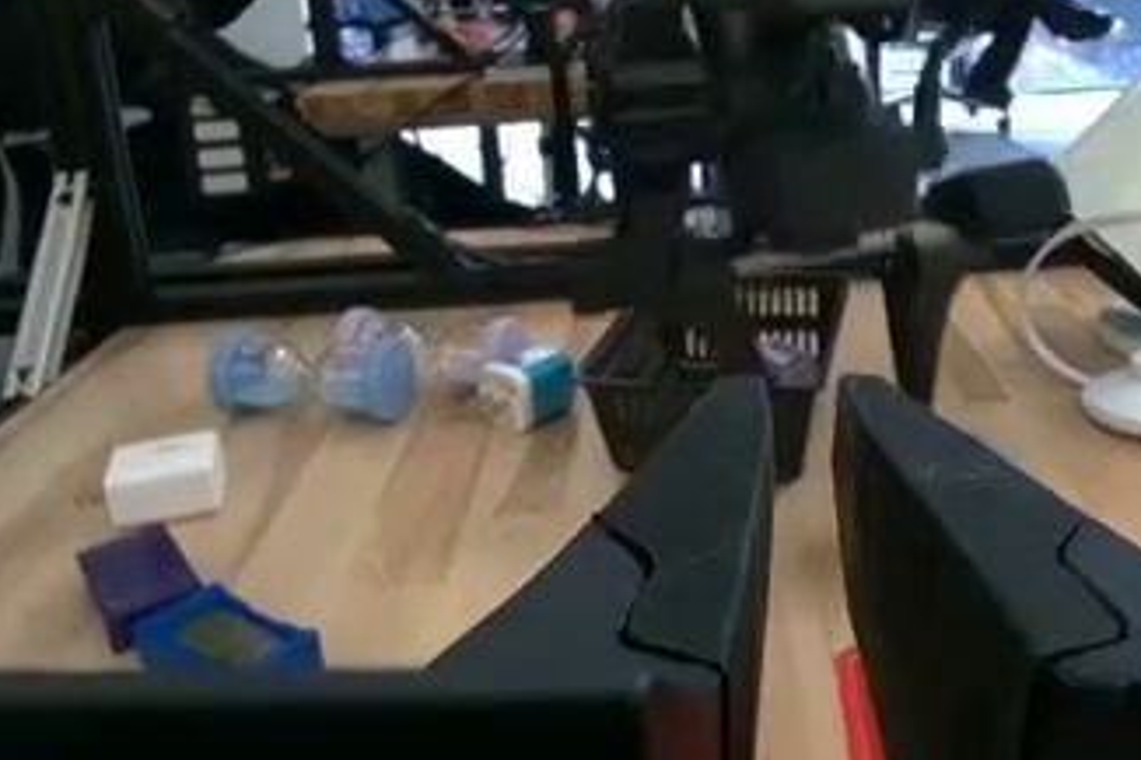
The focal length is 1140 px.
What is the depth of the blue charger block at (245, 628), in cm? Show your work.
Real size ≈ 6.4 cm
Edge pixels: (134, 628), (309, 628)
Size in pixels = 309 − 134 = 175 px
Depth = focal length × real size / size in pixels = 1140 × 6.4 / 175 = 41.7 cm
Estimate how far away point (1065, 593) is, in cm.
6.4
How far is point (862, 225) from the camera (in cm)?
40.4
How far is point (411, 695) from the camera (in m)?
0.034
